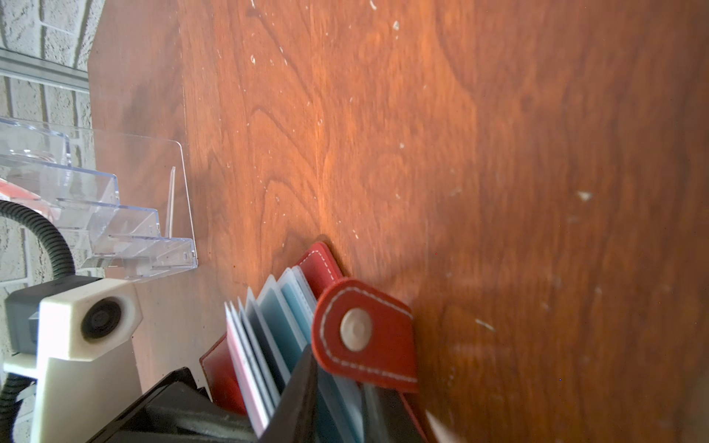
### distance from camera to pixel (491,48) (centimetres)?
The depth is 6.8 centimetres.

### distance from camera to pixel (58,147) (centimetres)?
The depth is 16.4 centimetres.

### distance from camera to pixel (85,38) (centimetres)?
The depth is 46.8 centimetres.

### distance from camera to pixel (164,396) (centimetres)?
The depth is 14.6 centimetres.

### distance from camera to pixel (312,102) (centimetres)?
The depth is 11.3 centimetres.

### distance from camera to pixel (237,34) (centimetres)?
The depth is 15.0 centimetres.

